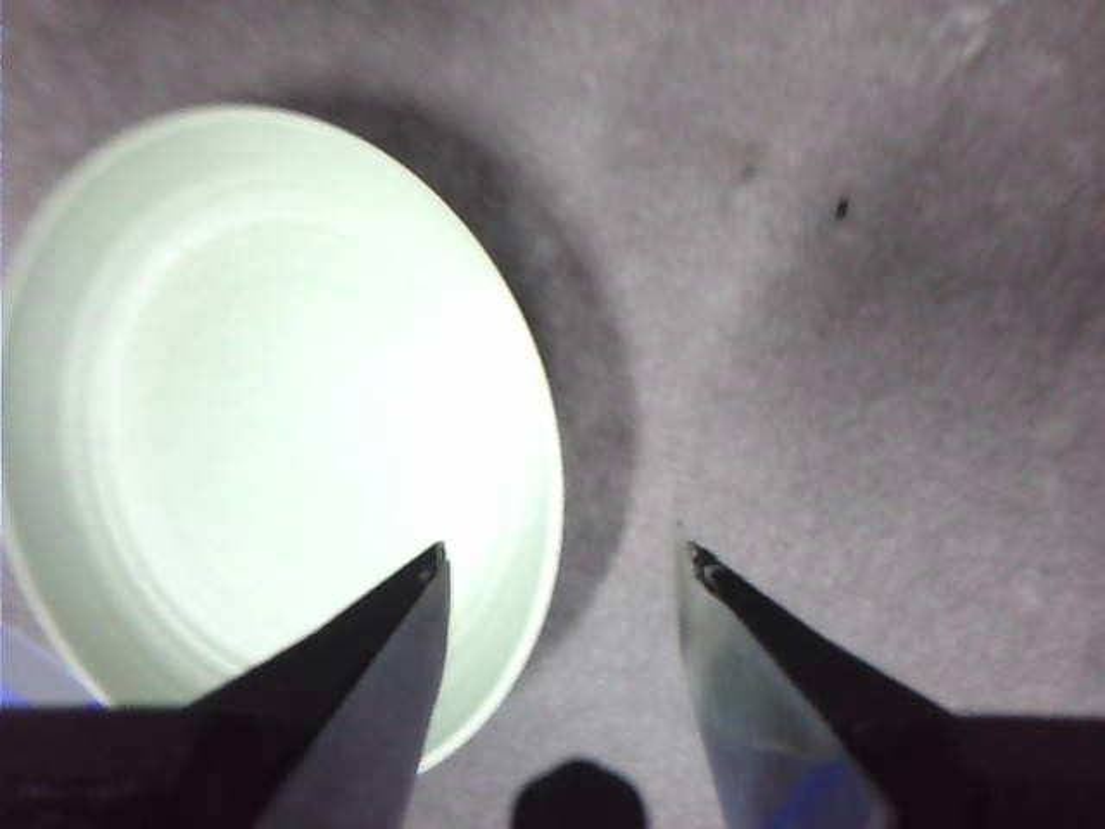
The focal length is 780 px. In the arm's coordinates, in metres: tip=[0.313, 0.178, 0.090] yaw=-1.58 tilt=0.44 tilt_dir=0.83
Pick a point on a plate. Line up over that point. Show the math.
Plate: at (259, 396)
Going straight down, the gripper lands at: (661, 487)
Error right in the image ≈ -0.129 m
Error up in the image ≈ 0.020 m
Image right, in the arm's axes = (cos(yaw), sin(yaw)) = (cos(-1.58), sin(-1.58)) = (-0.009, -1.000)
Image up, in the arm's axes = (-sin(yaw), cos(yaw)) = (1.000, -0.009)
Move = error right × image right + error up × image up = -0.129 × (-0.009, -1.000) + 0.020 × (1.000, -0.009) = (0.021, 0.129) m
Goal = tip + move = (0.313, 0.178) + (0.021, 0.129) = (0.334, 0.307) m
Length of the move = √(0.021² + 0.129²) = 0.131 m
Already lined up (within 0.02 m)? 0.131 ≥ 0.02, so no
